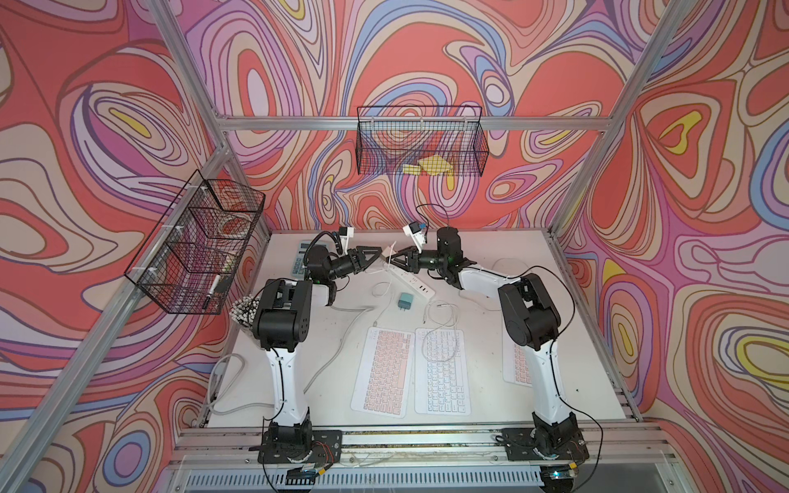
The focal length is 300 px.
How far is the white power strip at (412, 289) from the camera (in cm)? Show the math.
Endpoints: (392, 289), (433, 289)
Physical size ≈ 14.5 cm
Size in the image = 433 − 392 = 41 px
Distance from the camera = focal length × physical size ÷ size in the image = 300 × 14.5 ÷ 41 = 106.1 cm
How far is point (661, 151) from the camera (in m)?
0.760
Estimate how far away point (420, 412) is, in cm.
80.1
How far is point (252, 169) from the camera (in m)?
1.038
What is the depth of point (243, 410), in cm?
81.0
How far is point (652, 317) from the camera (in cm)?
79.1
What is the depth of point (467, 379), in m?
0.857
